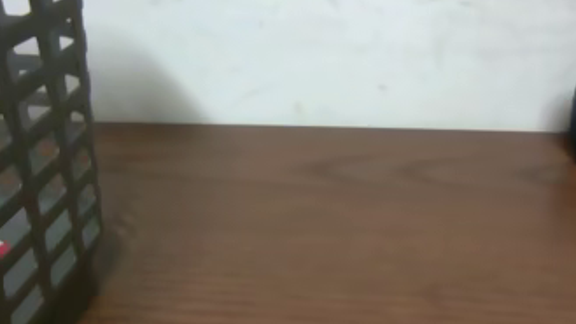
[INFO] the spot at (429,76) minus the spot at (90,272) depth: 20.6 centimeters
[INFO] the spot at (223,107) minus the spot at (328,212) depth: 16.8 centimeters
[INFO] the spot at (471,32) minus the spot at (23,310) depth: 25.8 centimeters
[INFO] the spot at (305,34) observed depth: 58.4 centimeters
[INFO] real distance the spot at (23,310) to the spot at (223,107): 36.2 centimeters
[INFO] 3D distance between the spot at (471,32) and the spot at (328,212): 24.5 centimeters
